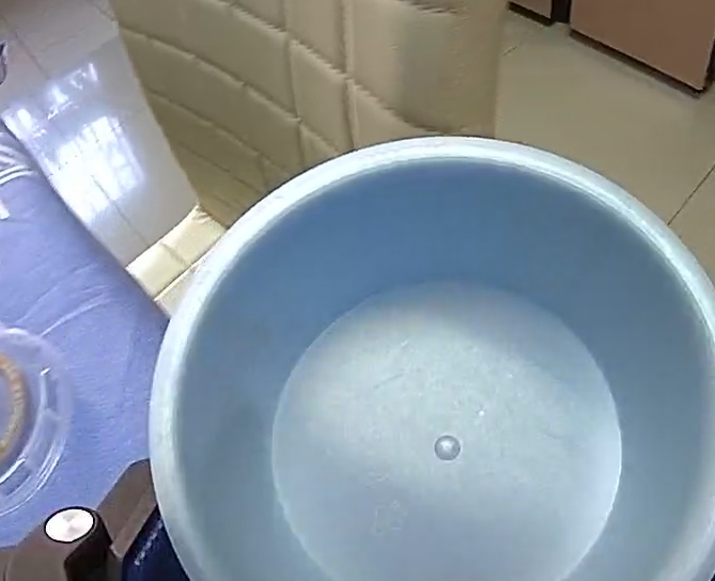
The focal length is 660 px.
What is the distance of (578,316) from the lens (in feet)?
0.376

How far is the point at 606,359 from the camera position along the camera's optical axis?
0.114m

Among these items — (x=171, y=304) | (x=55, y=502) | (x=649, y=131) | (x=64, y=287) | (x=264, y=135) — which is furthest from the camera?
(x=649, y=131)

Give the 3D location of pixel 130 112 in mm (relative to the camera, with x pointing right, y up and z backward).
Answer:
(-626, 461, -1666)

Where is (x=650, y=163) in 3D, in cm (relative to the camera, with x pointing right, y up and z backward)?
(61.5, 26.2, -127.1)

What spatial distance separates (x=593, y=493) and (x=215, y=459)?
6.6 cm

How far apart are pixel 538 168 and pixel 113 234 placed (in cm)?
145.3

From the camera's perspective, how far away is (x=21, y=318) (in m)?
0.290

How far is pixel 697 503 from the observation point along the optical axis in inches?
3.31

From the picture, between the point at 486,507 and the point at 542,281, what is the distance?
0.138 ft

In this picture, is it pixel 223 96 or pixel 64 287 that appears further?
pixel 223 96

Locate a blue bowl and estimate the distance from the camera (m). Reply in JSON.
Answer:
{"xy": [449, 433], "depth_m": 0.116}

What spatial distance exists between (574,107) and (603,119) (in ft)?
0.243

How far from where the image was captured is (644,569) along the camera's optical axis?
8.7 cm

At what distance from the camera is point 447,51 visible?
0.877 ft

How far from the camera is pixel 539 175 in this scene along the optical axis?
99mm

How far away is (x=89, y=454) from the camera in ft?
0.810

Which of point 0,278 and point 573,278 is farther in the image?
point 0,278
